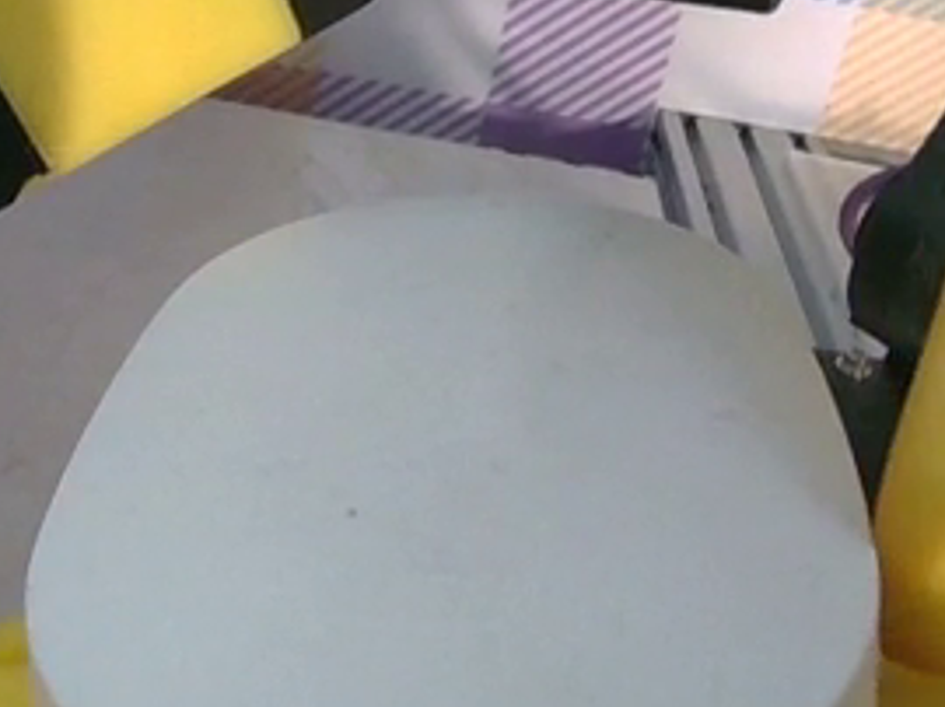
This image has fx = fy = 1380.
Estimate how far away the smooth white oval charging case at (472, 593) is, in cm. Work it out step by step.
True span ≈ 3.7 cm
Edge pixels: (29, 593), (876, 593)
Apparent span = 876 - 29 = 847 px
Depth = focal length · true span / apparent span = 1380 · 3.7 / 847 = 6.0 cm
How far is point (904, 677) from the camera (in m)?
0.070
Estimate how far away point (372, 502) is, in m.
0.063
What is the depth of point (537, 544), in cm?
6.0
